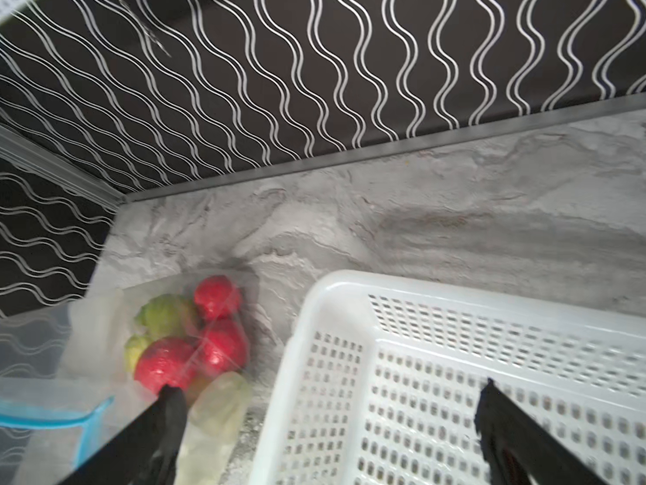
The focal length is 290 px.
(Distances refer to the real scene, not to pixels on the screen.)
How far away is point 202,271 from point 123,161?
29.3cm

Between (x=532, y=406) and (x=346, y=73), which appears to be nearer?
(x=532, y=406)

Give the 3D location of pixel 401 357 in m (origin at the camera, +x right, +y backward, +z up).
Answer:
(0.081, -0.299, -0.109)

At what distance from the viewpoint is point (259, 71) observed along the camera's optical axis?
1.201ft

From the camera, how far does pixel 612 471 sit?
21.2 centimetres

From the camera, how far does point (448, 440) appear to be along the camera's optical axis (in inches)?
10.21

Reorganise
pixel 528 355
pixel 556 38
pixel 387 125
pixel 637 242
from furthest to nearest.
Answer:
pixel 387 125 > pixel 556 38 > pixel 637 242 > pixel 528 355

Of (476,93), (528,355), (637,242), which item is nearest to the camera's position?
(528,355)

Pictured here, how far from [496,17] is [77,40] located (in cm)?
47.6

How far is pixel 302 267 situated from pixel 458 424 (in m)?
0.23

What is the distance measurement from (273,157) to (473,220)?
0.33 m

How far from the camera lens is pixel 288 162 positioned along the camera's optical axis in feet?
1.66

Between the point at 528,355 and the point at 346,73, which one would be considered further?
the point at 346,73

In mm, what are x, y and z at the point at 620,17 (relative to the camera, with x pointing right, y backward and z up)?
(280, -260, 197)

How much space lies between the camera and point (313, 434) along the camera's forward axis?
264 mm

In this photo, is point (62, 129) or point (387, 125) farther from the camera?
point (62, 129)

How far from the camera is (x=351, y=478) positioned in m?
0.28

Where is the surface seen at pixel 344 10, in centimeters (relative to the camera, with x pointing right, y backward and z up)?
(2.2, -29.0, 22.0)

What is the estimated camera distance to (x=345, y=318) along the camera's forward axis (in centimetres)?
27.4

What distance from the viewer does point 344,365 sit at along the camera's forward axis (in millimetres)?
284

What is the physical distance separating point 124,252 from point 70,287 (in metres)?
0.16

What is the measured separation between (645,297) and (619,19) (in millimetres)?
241

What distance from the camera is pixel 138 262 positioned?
0.54m
